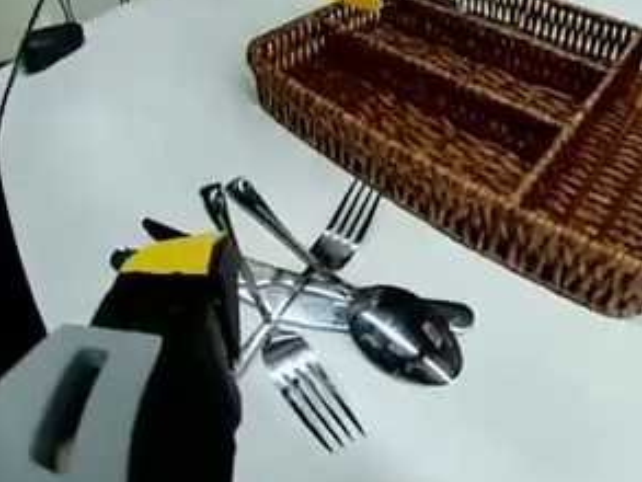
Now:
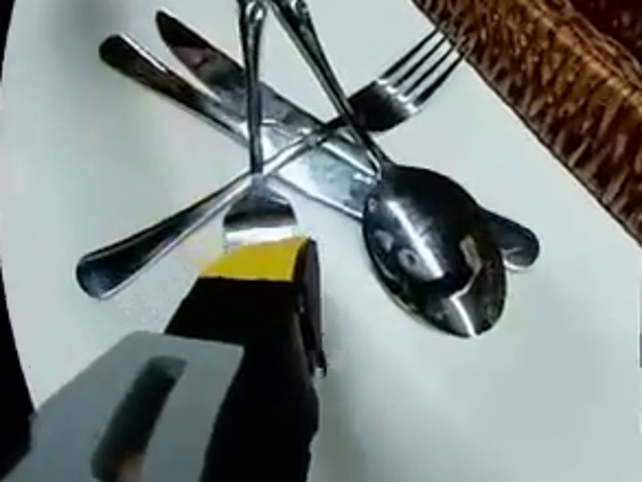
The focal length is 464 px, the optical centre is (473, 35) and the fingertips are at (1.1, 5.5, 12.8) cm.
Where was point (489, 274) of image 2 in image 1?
[448, 343]
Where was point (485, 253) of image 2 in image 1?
[440, 329]
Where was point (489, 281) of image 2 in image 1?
[449, 347]
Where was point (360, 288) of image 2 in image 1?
[363, 374]
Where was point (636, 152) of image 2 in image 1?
[516, 231]
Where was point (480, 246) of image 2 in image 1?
[436, 325]
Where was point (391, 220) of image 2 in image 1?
[367, 324]
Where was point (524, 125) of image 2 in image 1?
[439, 232]
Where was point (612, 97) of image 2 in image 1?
[485, 201]
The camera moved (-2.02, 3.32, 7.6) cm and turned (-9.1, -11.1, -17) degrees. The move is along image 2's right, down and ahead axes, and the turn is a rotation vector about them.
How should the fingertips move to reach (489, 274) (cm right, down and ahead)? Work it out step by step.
Match in image 1: (448, 343)
Lens distortion: too large to triangulate
Depth ≈ 14.6 cm
Right of the camera ≈ 0.6 cm
Down from the camera ≈ 8.3 cm
Offset = (right, down, depth) - fingertips = (0.6, 8.3, 14.6) - (1.1, 5.5, 12.8) = (-0.5, 2.8, 1.8) cm
Would closing now pinch that exact spot? no
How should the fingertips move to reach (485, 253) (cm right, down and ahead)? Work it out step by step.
Match in image 1: (440, 329)
Lens distortion: too large to triangulate
Depth ≈ 14.9 cm
Right of the camera ≈ 0.4 cm
Down from the camera ≈ 7.6 cm
Offset = (right, down, depth) - fingertips = (0.4, 7.6, 14.9) - (1.1, 5.5, 12.8) = (-0.7, 2.1, 2.1) cm
Would closing now pinch that exact spot? no
